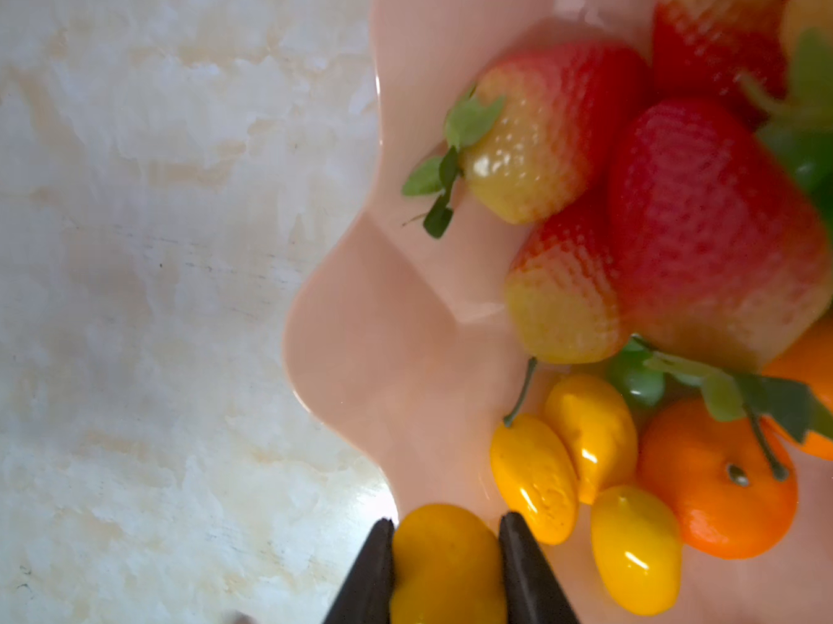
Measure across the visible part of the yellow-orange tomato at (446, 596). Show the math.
True size ≈ 2.1 cm
Opposite edges: (392, 596), (504, 596)
Apparent size = 504 - 392 = 112 px
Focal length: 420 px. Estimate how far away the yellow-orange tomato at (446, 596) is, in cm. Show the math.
Distance = focal length · true size / apparent size = 420 · 2.1 / 112 = 7.9 cm
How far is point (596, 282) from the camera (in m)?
0.12
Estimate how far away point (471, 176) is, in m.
0.11
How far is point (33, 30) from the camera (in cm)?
21.9
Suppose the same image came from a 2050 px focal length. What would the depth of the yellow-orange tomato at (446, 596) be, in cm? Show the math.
Distance = focal length · true size / apparent size = 2050 · 2.1 / 112 = 38.4 cm
